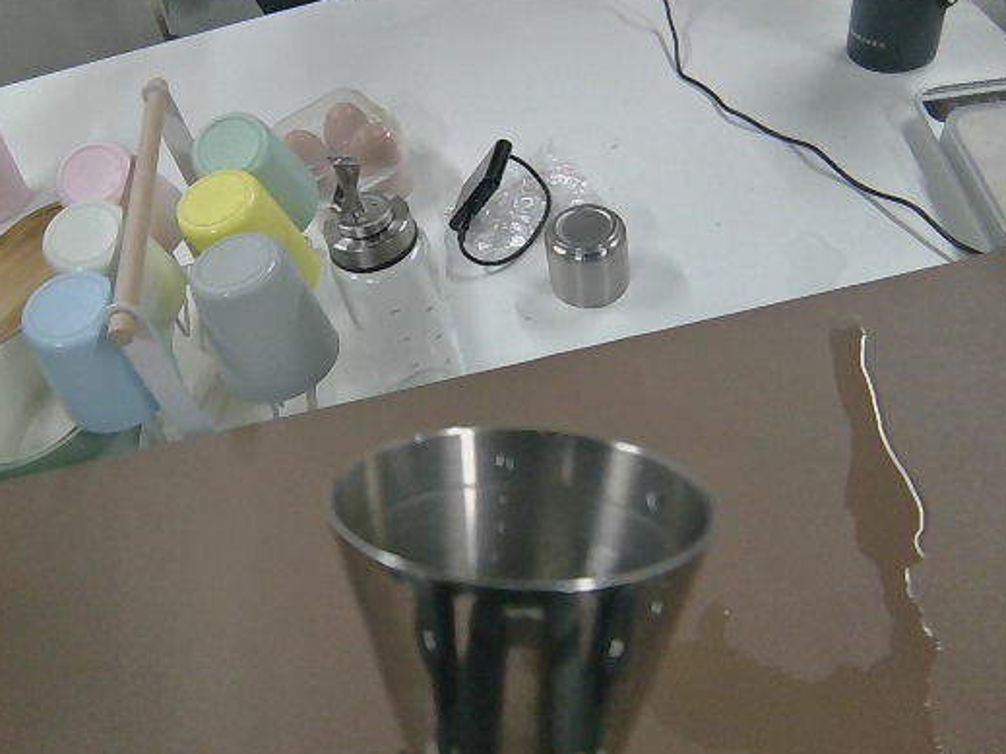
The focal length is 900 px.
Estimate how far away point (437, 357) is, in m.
0.536
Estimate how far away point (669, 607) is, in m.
0.184
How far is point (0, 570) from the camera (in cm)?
46.1
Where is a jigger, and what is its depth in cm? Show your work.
Position in the image: (537, 630)
Edges: (361, 602), (681, 602)
Size in pixels = 681 − 361 = 320 px
Actual size ≈ 6.6 cm
Distance = focal length × actual size / size in pixels = 900 × 6.6 / 320 = 18.6 cm
